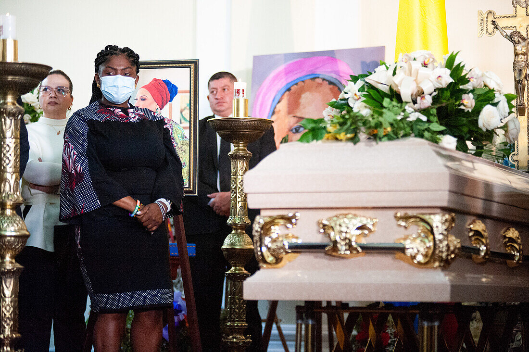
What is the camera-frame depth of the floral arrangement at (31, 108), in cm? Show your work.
Edges: (28, 92), (34, 122)
Physical size across the view: about 17.5 cm
Size in pixels = sqrt((34 - 28)^2 + (122 - 92)^2) = 31 px
Focal length: about 1290 px
Depth = focal length * physical size / size in pixels = 1290 * 17.5 / 31 = 728.2 cm
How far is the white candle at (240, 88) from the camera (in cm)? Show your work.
Edges: (240, 79), (239, 98)
Physical size across the view: about 8.1 cm
Size in pixels = sqrt((240 - 239)^2 + (98 - 79)^2) = 19 px
Depth = focal length * physical size / size in pixels = 1290 * 8.1 / 19 = 549.9 cm
